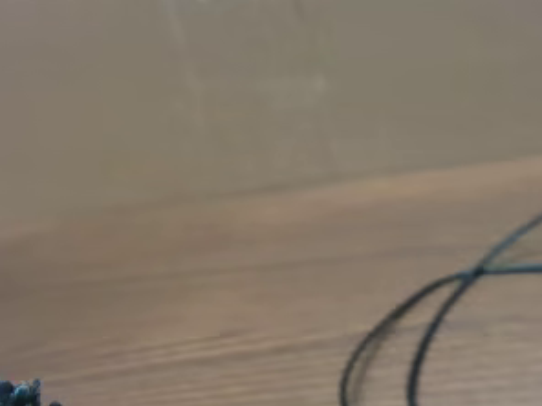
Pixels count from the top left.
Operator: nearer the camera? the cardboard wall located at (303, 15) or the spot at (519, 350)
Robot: spot at (519, 350)
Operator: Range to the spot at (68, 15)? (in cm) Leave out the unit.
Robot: 66.4
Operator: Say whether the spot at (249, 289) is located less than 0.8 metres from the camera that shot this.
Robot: yes
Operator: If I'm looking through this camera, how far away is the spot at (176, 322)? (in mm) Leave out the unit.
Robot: 485
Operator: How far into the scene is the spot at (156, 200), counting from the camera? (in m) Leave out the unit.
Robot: 0.740
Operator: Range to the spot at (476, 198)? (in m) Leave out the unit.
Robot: 0.530
